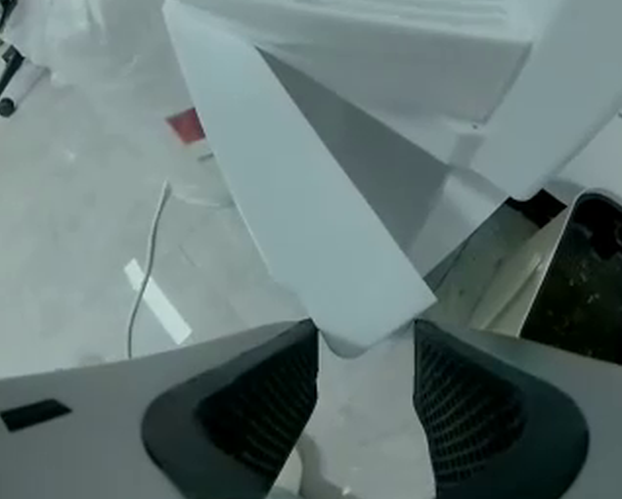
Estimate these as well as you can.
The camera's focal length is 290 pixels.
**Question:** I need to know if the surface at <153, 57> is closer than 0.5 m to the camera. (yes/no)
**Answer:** Yes

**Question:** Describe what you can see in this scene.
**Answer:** Two gripper fingers with dark ridged pads reach in from the bottom of the view, with the end of a long white panel between their tips. Behind the panel is a larger white structure, and an open container with a dark inside is on the right. The pale floor on the left has a thin cable, a white strip and a small red item on it.

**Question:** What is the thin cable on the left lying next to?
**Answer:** The cable is lying on the floor next to a white strip.

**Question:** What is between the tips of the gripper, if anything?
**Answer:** The end of a white panel

